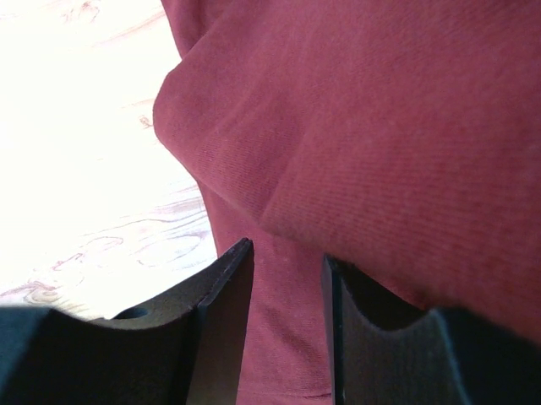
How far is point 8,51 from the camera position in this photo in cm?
24.5

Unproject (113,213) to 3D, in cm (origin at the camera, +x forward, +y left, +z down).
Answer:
(24.3, 10.0, 0.7)

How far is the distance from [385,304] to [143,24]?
0.740ft

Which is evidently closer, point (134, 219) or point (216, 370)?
point (216, 370)

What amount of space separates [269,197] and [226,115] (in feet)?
0.17

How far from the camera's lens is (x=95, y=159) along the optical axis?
0.793ft

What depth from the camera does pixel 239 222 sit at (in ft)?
0.62

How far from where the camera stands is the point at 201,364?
0.242 feet

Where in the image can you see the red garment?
(470, 126)

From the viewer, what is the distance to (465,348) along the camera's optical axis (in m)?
0.03

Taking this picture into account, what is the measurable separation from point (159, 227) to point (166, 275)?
0.104ft

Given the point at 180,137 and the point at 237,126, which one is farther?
the point at 180,137

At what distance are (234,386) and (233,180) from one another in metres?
0.06

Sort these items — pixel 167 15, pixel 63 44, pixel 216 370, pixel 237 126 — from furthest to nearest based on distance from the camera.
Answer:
pixel 63 44, pixel 167 15, pixel 237 126, pixel 216 370

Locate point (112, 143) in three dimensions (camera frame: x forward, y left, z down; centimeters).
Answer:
(23.9, 10.0, -3.8)

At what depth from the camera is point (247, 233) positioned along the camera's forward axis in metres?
0.19

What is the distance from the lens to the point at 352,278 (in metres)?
0.10

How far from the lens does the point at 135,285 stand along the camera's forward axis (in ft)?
0.80
